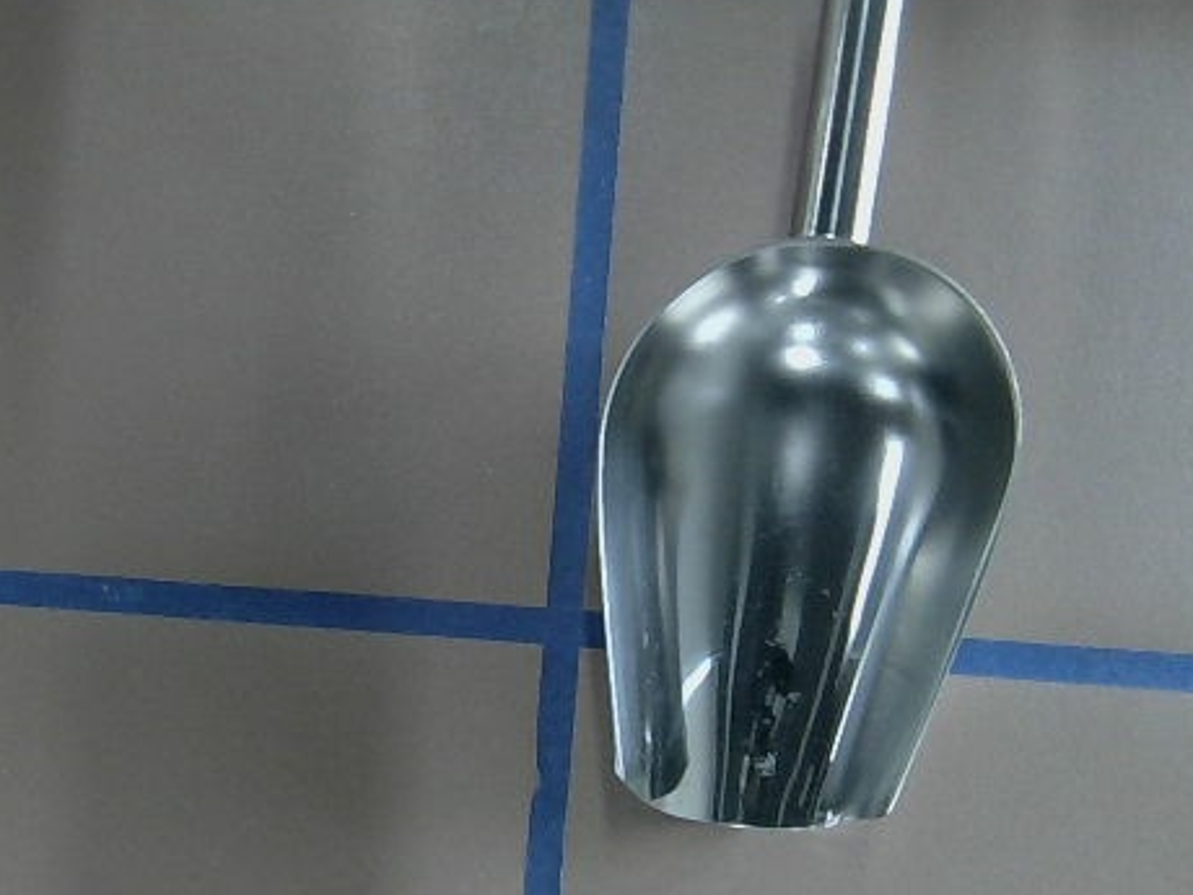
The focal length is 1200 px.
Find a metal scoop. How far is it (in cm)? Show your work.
Position in the image: (810, 431)
Endpoints: (713, 821), (881, 150)
Span in pixels = sqrt((881 - 713)^2 + (821 - 150)^2) = 692 px
Physical span ≈ 16.7 cm
Distance = focal length * physical span / span in pixels = 1200 * 16.7 / 692 = 29.0 cm
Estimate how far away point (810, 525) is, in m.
0.29
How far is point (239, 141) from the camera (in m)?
0.33
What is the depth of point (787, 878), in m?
0.32
